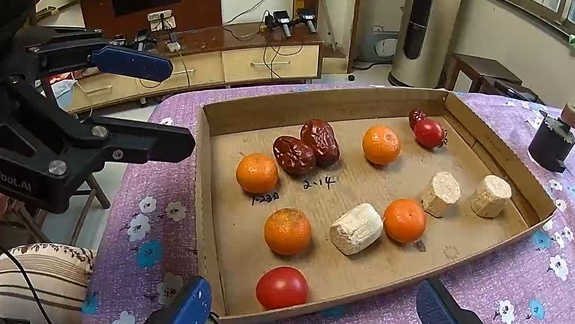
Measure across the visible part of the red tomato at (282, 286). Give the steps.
Actual size ~ 3.2 cm
Opposite edges: (256, 292), (306, 282)
Size in the image = sqrt((306 - 256)**2 + (292 - 282)**2) = 51 px
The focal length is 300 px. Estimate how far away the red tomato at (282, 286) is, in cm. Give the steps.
Distance from the camera = focal length * actual size / size in the image = 300 * 3.2 / 51 = 18.8 cm
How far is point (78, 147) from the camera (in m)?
0.089
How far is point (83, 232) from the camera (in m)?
1.026
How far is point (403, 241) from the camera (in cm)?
21.5
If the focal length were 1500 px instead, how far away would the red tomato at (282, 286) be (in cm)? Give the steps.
Distance from the camera = focal length * actual size / size in the image = 1500 * 3.2 / 51 = 94.1 cm
